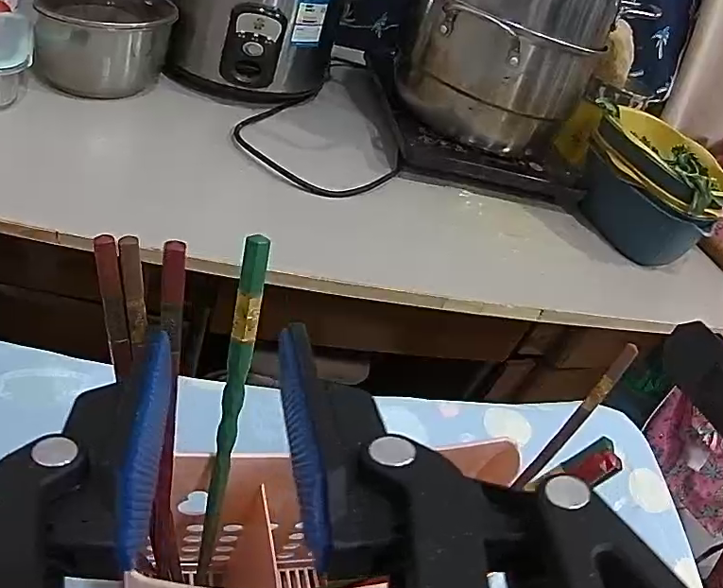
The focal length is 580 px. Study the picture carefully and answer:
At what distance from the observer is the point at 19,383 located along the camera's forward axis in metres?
0.368

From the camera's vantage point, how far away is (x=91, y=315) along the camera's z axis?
2.094 ft

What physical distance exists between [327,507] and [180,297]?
4.37 inches

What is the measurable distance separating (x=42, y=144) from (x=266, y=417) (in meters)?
0.373

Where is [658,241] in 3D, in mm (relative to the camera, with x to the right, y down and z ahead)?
(401, -50, 705)

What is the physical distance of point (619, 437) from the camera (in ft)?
1.726

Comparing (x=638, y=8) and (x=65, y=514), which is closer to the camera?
(x=65, y=514)

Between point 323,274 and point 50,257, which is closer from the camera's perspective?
point 323,274

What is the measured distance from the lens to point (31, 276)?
0.588 m

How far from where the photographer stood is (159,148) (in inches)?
23.24

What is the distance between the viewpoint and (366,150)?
732 mm

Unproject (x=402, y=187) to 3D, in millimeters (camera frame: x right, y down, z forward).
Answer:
(50, -125, 689)

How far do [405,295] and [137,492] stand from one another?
0.473 meters

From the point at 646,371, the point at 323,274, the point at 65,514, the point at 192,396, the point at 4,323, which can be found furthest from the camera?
the point at 646,371

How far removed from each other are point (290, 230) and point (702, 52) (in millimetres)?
886

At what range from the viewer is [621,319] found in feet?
2.071

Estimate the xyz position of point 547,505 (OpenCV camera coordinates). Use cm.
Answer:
(2.8, 3.1, 7.8)

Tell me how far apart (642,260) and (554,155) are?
20.0cm

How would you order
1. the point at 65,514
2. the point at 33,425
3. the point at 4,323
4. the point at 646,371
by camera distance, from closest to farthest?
the point at 65,514 → the point at 33,425 → the point at 4,323 → the point at 646,371

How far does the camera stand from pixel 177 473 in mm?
232

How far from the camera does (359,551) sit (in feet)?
0.245

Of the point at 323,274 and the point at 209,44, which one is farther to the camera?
the point at 209,44
